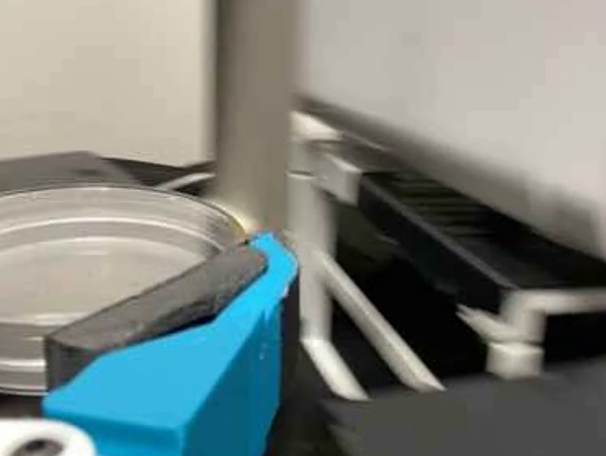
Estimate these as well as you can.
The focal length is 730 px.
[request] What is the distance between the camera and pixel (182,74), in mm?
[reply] ~1072 millimeters
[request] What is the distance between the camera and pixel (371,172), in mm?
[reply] ~451 millimeters
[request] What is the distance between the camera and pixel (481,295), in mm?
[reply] ~324 millimeters
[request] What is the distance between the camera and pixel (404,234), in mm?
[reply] ~385 millimeters
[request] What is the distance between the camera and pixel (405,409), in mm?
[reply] ~223 millimeters
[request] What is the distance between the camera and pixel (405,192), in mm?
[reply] ~415 millimeters
